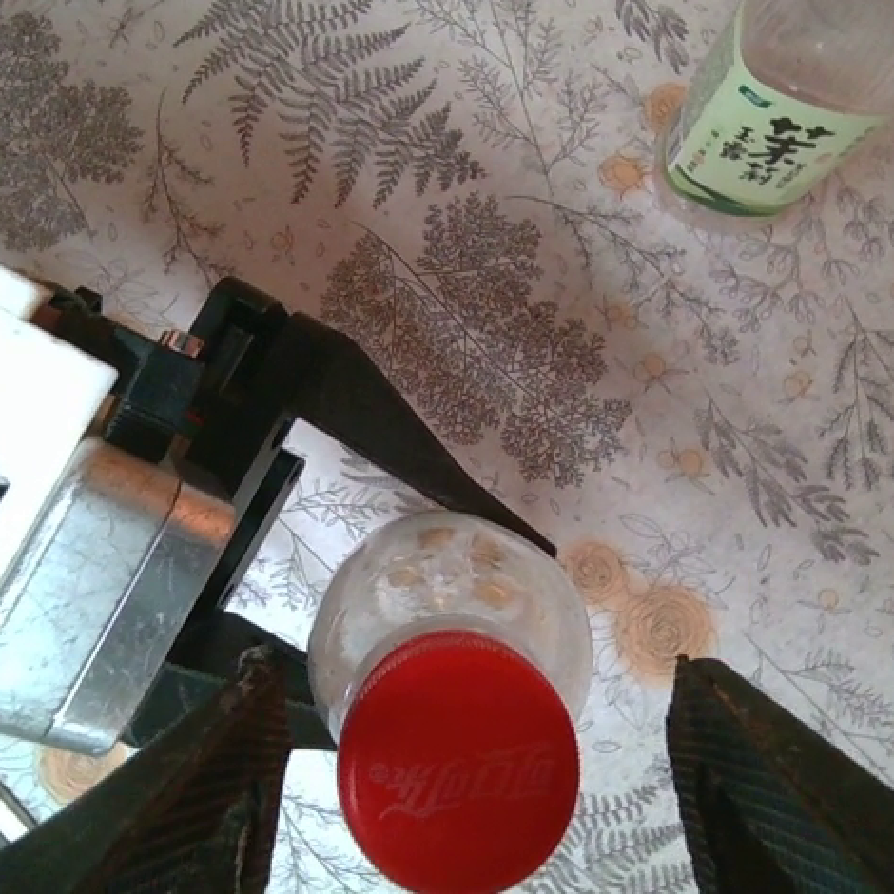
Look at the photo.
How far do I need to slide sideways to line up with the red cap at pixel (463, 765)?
Left: 0.002 meters.
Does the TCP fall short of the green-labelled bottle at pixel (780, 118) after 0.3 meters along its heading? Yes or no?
No.
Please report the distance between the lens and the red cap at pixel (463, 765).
0.088 meters.
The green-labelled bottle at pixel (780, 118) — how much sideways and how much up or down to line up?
Right: 0.101 meters / up: 0.061 meters.
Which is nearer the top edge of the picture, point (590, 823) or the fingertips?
The fingertips.
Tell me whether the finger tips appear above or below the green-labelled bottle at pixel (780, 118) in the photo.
Below.
